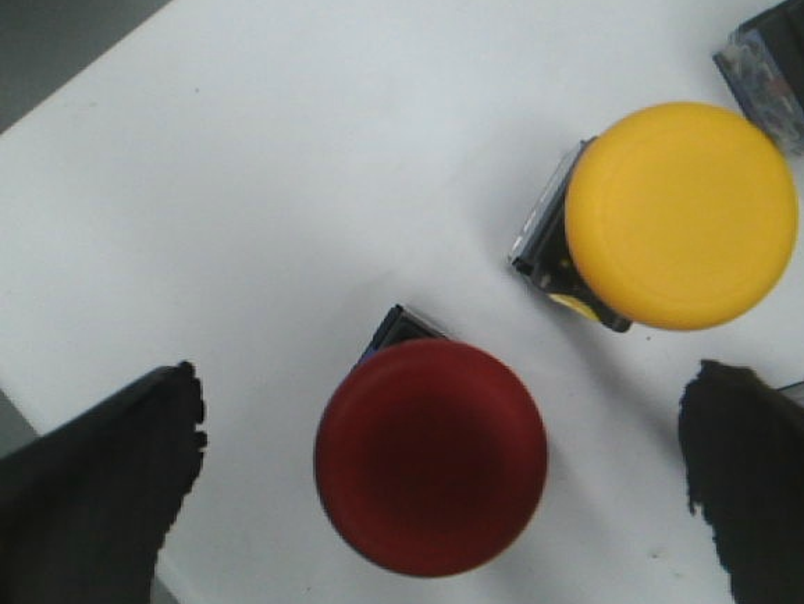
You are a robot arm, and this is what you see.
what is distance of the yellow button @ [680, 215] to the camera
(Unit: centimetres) about 11.2 cm
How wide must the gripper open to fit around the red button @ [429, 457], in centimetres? about 3.8 cm
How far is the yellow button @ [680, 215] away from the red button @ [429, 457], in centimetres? about 5.7 cm
